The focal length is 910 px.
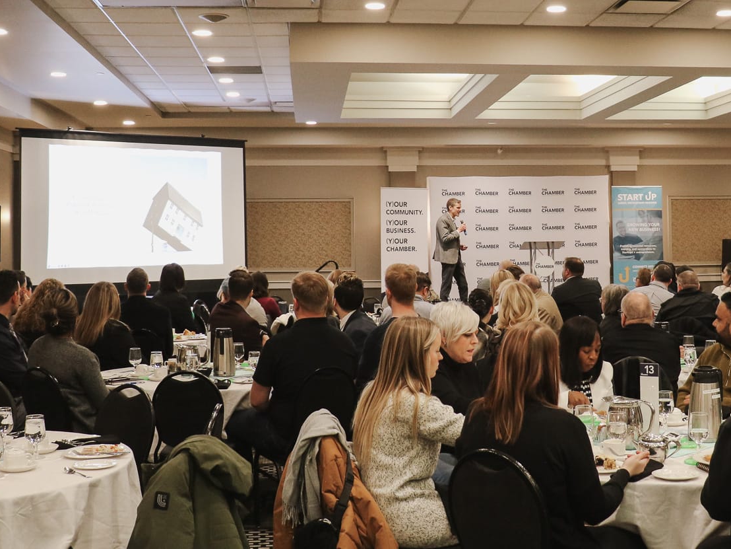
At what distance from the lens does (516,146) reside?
1404 centimetres

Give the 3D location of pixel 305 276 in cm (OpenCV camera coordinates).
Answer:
(-29, 1, 448)

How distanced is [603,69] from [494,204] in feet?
17.3

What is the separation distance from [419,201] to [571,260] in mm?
5503

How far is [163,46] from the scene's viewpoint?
8.60 metres

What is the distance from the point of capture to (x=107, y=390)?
4.86 m

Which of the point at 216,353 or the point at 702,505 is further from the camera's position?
the point at 216,353

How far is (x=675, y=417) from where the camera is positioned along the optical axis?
3.77m

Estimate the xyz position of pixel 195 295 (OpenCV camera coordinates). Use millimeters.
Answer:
(-2173, 273, 12110)

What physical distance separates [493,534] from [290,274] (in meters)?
11.9

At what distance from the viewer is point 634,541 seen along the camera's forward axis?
285 centimetres

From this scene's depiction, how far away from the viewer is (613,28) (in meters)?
8.00

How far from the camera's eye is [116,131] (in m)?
13.6

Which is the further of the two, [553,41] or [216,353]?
[553,41]

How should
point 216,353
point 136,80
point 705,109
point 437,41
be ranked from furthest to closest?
point 705,109 > point 136,80 > point 437,41 > point 216,353

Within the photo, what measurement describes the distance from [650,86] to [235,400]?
249 inches

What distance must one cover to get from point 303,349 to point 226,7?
3785mm

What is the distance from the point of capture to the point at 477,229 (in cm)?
1334

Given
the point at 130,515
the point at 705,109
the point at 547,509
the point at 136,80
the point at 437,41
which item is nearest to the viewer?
the point at 547,509

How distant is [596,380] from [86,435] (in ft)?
7.35

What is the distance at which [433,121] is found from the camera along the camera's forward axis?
1247 centimetres

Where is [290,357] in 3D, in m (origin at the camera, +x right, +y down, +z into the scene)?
(-0.35, 0.39, 4.38)
